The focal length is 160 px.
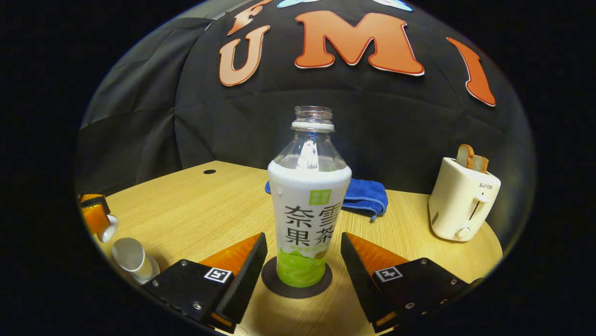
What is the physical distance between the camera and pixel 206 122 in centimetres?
59.5

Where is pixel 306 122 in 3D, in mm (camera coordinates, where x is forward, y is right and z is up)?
(90, 5, 31)

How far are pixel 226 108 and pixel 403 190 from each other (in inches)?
27.82

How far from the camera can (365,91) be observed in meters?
0.32

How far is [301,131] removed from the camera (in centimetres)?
9.4

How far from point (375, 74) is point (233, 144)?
1.872 ft

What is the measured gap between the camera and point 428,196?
34.2 cm

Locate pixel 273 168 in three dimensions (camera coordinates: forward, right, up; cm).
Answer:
(9.2, -1.5, -0.1)

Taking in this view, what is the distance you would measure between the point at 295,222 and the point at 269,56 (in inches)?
21.24

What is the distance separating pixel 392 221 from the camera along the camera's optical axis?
265mm

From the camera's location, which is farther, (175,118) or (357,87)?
(175,118)

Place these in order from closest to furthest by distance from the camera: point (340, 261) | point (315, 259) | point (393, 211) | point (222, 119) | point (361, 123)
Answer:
1. point (315, 259)
2. point (340, 261)
3. point (393, 211)
4. point (361, 123)
5. point (222, 119)

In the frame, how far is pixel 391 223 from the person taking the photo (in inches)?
10.26

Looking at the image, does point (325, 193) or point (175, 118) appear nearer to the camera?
point (325, 193)

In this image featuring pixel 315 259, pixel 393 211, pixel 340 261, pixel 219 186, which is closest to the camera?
pixel 315 259

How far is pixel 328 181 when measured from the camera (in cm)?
8.4

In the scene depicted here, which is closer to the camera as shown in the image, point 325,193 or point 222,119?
point 325,193

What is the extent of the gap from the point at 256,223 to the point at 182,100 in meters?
0.78

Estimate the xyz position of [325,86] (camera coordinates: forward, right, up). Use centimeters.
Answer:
(35.5, 7.1, 24.5)

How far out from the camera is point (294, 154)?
92 mm

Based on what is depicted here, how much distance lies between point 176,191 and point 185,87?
58.7 centimetres

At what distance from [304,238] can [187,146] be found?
0.85 m

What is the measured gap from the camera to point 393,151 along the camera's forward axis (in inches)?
13.68
